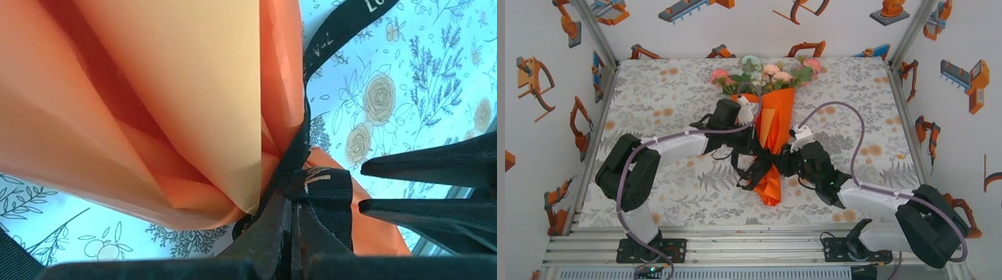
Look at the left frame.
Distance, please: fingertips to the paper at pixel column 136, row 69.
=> 7.7 centimetres
